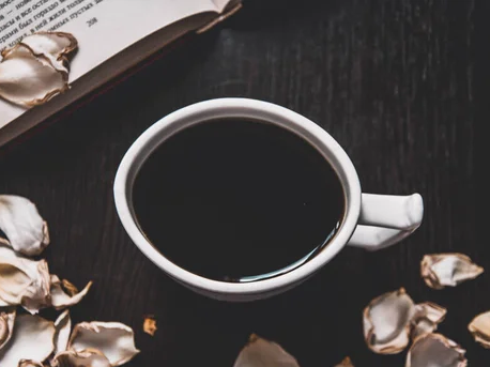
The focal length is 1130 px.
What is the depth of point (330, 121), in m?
0.494
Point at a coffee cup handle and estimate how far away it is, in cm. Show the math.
Pixel: (386, 220)
Edge pixels: (348, 242), (423, 200)
Span in pixels = sqrt((423 - 348)^2 + (242 - 200)^2) = 86 px
Real span ≈ 3.1 cm
Distance from the camera = focal length * real span / span in pixels = 1130 * 3.1 / 86 = 40.7 cm
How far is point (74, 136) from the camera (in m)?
0.489
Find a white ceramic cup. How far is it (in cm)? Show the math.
Pixel: (357, 210)
Edge pixels: (118, 171), (419, 223)
Span in pixels = sqrt((419 - 118)^2 + (223 - 171)^2) = 305 px
Real span ≈ 11.2 cm
Distance from the camera = focal length * real span / span in pixels = 1130 * 11.2 / 305 = 41.5 cm
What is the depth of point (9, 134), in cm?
48.1
